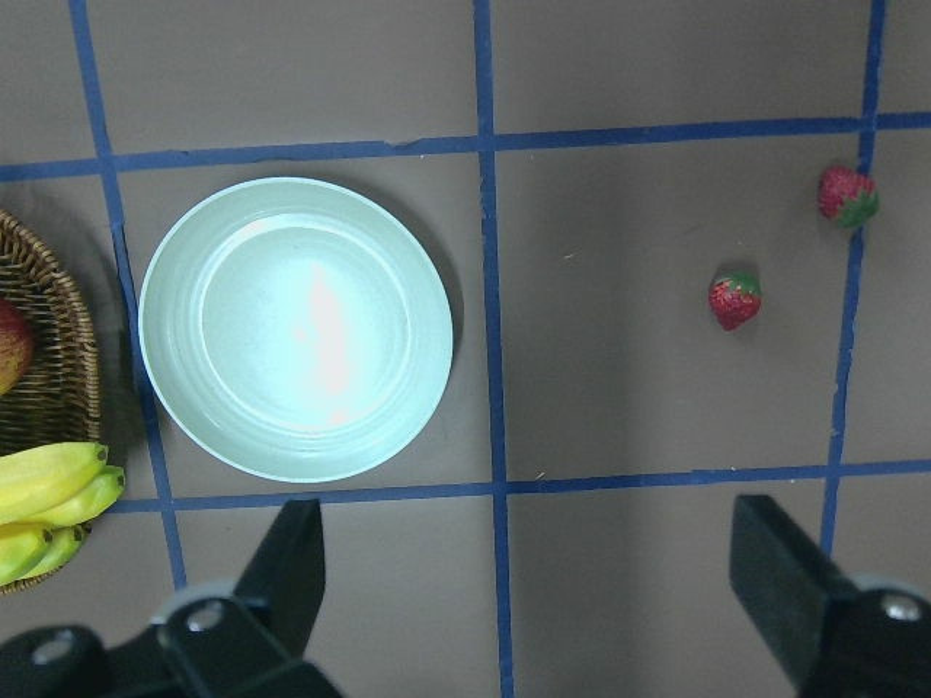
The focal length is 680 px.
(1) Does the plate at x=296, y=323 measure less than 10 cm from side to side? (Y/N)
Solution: N
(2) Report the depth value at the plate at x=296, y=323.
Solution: Its depth is about 44.5 cm.
